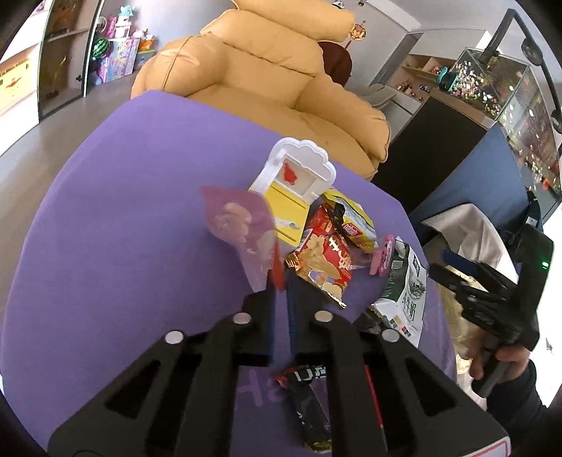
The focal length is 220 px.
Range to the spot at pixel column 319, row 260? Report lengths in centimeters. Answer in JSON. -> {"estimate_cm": 17.4}
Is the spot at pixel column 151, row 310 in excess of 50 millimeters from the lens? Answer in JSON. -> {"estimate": true}
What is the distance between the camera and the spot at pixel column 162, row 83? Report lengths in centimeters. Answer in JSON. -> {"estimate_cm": 29.4}
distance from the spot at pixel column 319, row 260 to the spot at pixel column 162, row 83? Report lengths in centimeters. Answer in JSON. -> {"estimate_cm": 40.1}
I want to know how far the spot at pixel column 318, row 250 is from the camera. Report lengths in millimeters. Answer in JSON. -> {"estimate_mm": 175}
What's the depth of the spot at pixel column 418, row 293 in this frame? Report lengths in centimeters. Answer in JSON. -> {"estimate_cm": 21.3}
